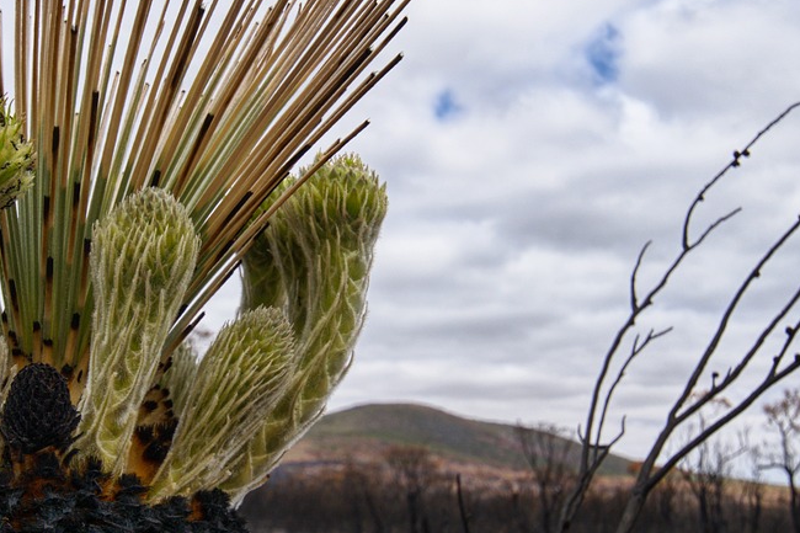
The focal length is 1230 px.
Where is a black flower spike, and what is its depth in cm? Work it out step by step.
Position in the image: (38, 411)
Edge pixels: (37, 452), (40, 362)
Span in the image = √((40 - 37)² + (452 - 362)²) = 90 px
Actual span ≈ 4.4 cm
Depth = focal length · actual span / span in the image = 1230 · 4.4 / 90 = 60.1 cm
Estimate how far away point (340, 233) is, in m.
0.738
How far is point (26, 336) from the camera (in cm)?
66.7
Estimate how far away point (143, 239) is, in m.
0.605
